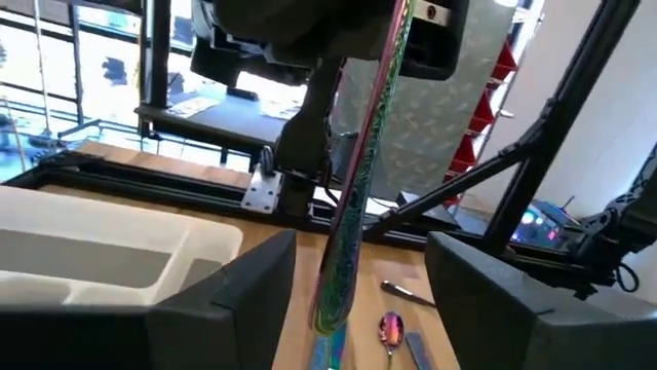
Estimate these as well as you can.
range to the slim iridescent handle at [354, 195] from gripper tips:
2.4 centimetres
